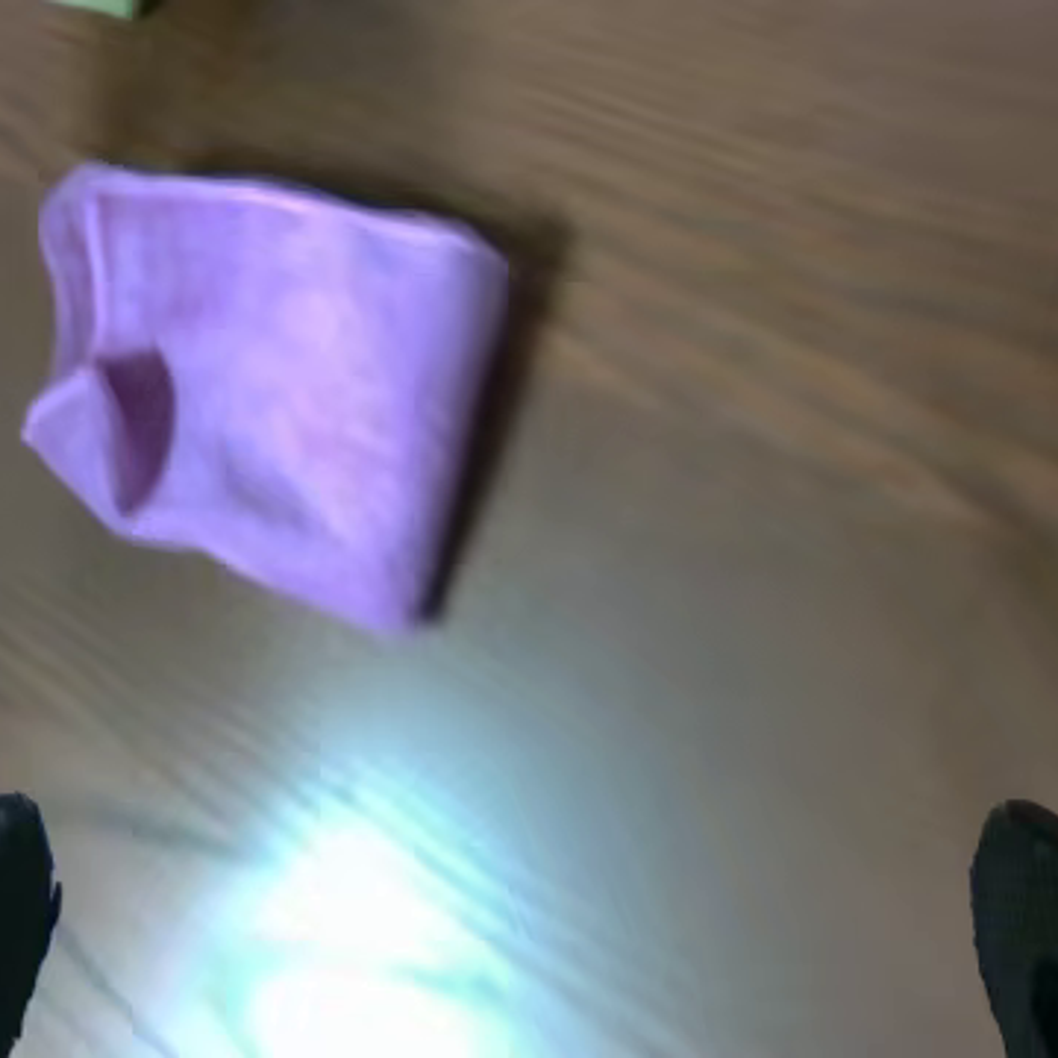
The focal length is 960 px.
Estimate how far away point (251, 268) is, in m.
0.291
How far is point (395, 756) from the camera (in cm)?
30.0
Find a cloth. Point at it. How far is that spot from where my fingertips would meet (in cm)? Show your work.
Where the fingertips would meet: pixel (497, 875), depth ≈ 9.5 cm
Cloth: pixel (251, 412), depth ≈ 30.4 cm
Ahead = object depth - fingertip depth = 30.4 - 9.5 = 20.9 cm
Right of the fingertips ≈ -7.9 cm
Down from the fingertips ≈ -7.1 cm
Straight-line distance = √(ahead² + right² + down²) = √(20.9² + (-7.9)² + (-7.1)²) = 23.4 cm
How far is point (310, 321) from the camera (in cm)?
28.5
